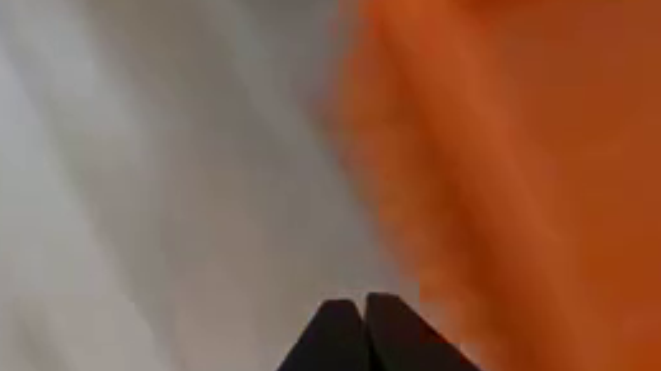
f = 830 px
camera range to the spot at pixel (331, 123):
214 mm
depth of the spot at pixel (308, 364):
82 mm
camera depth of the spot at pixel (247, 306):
206 mm
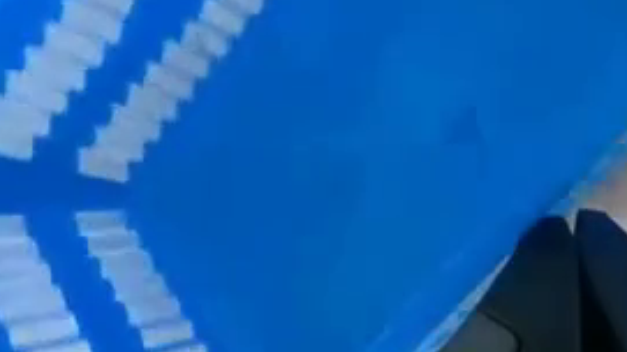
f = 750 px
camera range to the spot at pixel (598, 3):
145 mm
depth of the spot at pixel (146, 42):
190 mm
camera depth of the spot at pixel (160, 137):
213 mm
